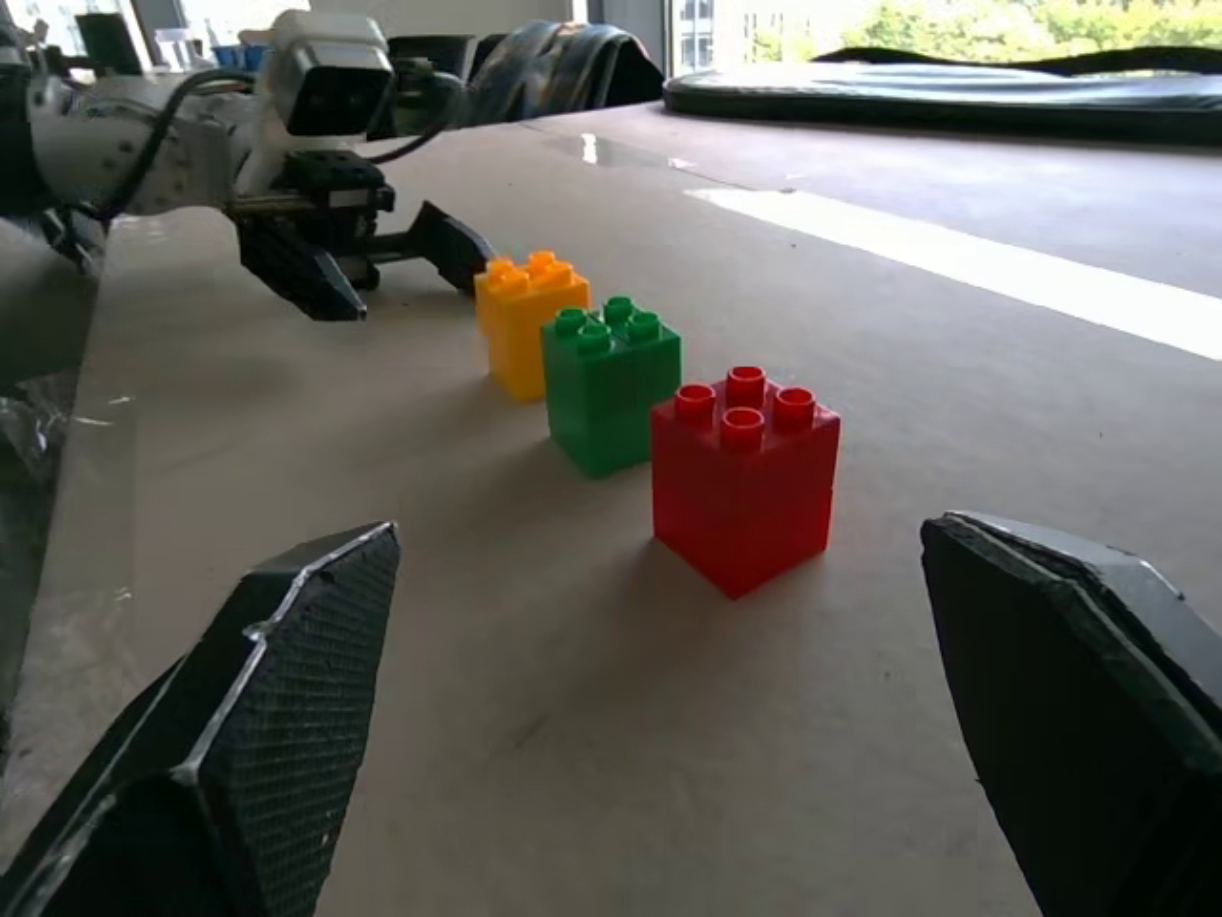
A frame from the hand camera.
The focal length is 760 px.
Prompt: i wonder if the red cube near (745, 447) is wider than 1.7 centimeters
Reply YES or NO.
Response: YES

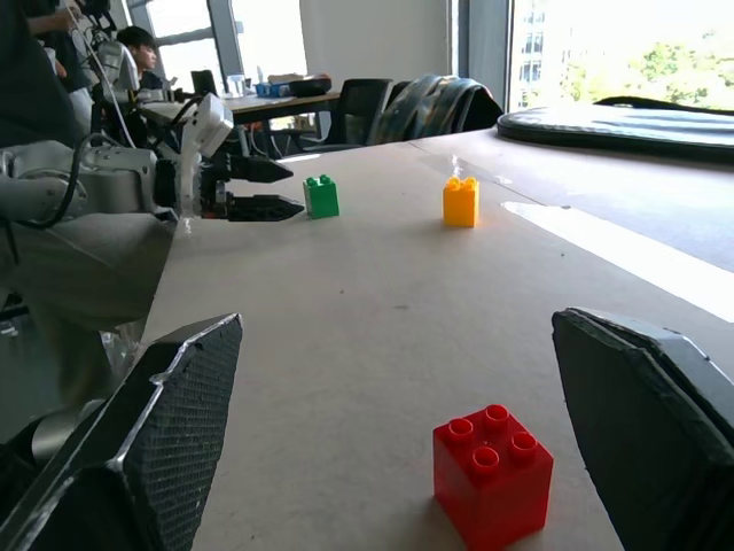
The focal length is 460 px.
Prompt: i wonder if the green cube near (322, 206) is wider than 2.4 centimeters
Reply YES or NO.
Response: YES

